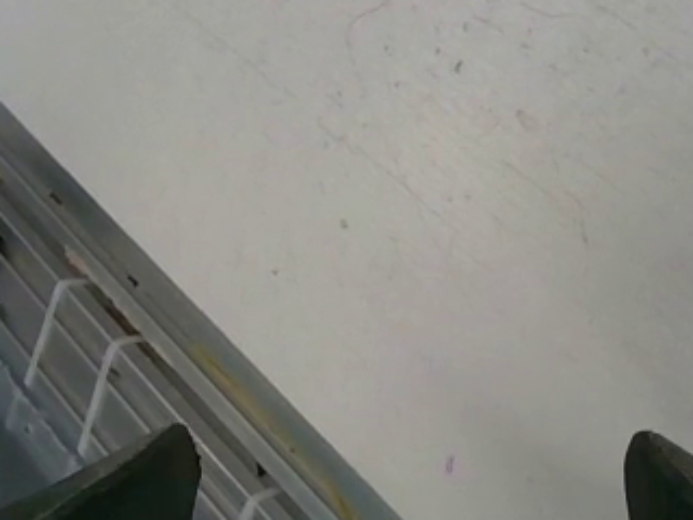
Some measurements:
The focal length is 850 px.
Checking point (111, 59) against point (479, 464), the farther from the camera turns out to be point (111, 59).
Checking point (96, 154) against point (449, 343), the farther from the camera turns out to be point (96, 154).
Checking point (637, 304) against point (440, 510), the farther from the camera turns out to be point (440, 510).
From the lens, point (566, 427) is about 241 mm away.
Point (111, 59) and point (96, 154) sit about 41 mm from each other.
